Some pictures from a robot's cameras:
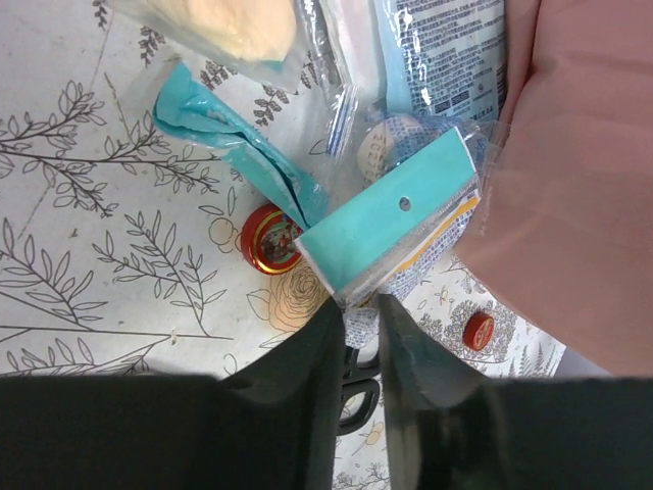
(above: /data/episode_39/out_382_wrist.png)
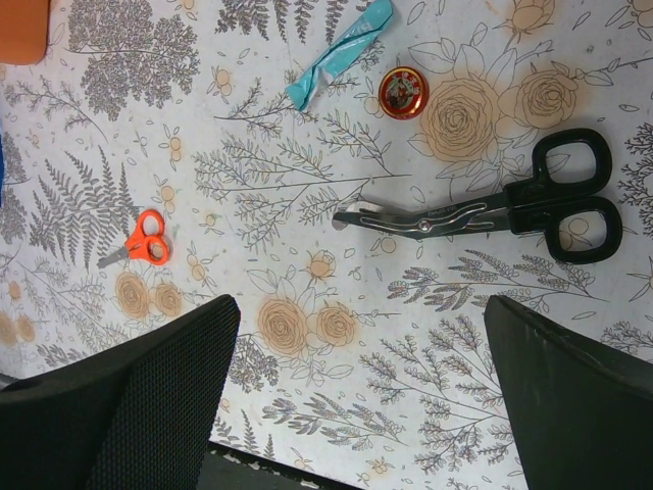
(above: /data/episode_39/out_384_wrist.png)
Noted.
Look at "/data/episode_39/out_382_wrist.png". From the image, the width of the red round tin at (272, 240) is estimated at 1.0 inches.
